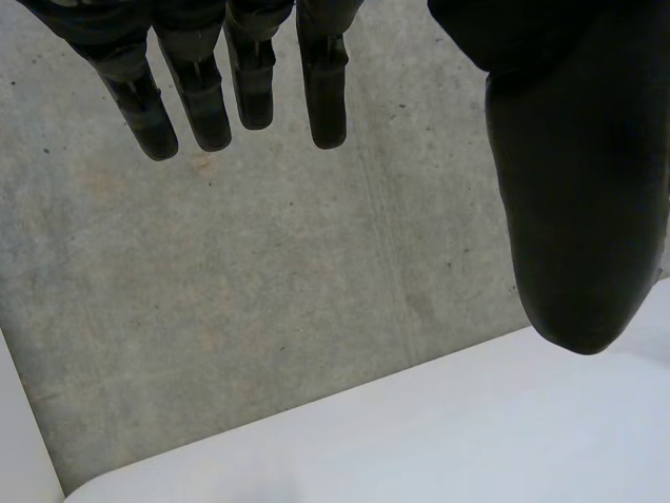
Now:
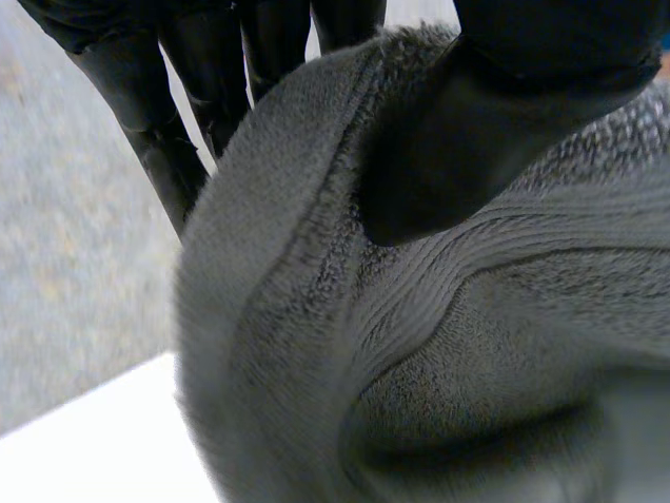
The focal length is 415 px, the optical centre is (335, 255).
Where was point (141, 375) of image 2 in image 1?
[267, 430]
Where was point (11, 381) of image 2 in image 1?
[170, 410]
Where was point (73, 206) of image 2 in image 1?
[234, 273]
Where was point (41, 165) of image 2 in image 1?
[216, 237]
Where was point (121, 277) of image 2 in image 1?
[263, 338]
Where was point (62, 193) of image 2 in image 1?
[228, 262]
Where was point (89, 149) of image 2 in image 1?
[253, 225]
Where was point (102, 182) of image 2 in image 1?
[260, 255]
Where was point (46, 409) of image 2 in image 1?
[191, 439]
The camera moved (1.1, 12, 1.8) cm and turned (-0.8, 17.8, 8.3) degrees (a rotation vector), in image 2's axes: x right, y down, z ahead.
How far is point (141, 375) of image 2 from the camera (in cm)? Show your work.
Match in image 1: (267, 430)
Lens distortion: small
Without the rotation = (267, 430) rotated by (0.8, -17.8, -8.3) degrees = (154, 458)
Shift in y = 458 - 375 = 83 px
Pixels from centre = 458 - 255 = 203 px
Depth = (focal length × move down - pixels from centre × move ahead) / shift = (415 × 12 - 203 × 1.8) / 83 = (4980 - 365.4) / 83 = 4614.6 / 83 = 55.6 cm
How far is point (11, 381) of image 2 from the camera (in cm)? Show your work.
Match in image 1: (170, 410)
Lens distortion: small
Without the rotation = (170, 410) rotated by (0.8, -17.8, -8.3) degrees = (27, 469)
Shift in y = 469 - 381 = 88 px
Pixels from centre = 469 - 255 = 214 px
Depth = (focal length × move down - pixels from centre × move ahead) / shift = (415 × 12 - 214 × 1.8) / 88 = (4980 - 385.2) / 88 = 4594.8 / 88 = 52.2 cm
